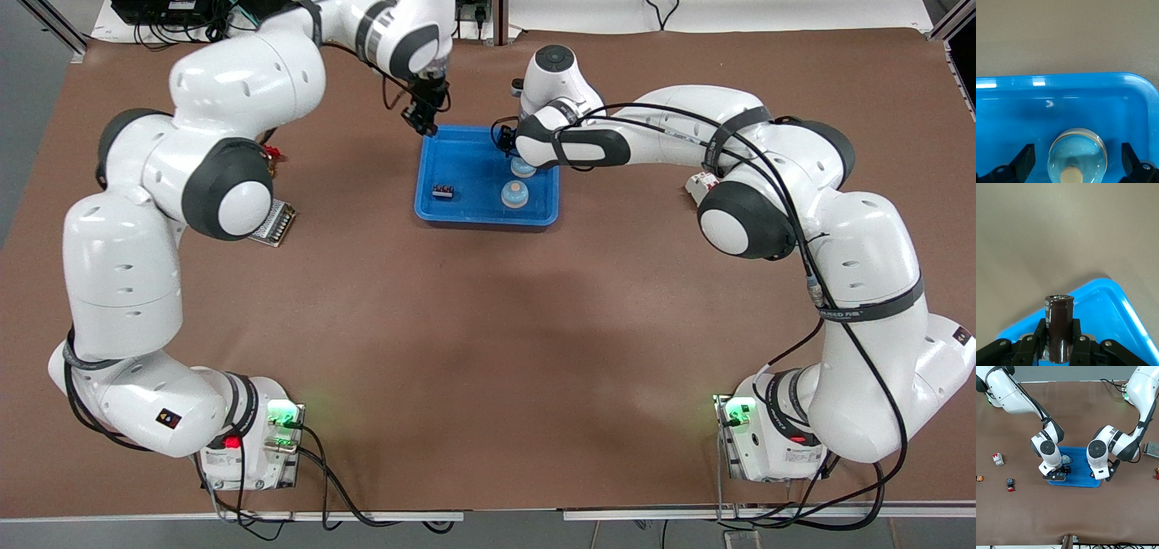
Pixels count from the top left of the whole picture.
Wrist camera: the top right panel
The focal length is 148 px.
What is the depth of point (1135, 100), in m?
0.147
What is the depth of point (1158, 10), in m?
0.157
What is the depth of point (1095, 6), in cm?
16.4
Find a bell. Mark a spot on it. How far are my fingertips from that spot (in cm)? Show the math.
Where the fingertips would meet: at (1078, 145), depth ≈ 16.4 cm
Bell: at (1077, 154), depth ≈ 13.5 cm
Ahead = object depth - fingertip depth = 13.5 - 16.4 = -2.9 cm
Right of the fingertips ≈ 0.1 cm
Down from the fingertips ≈ -0.3 cm
Straight-line distance = √(ahead² + right² + down²) = √((-2.9)² + 0.1² + (-0.3)²) = 2.9 cm
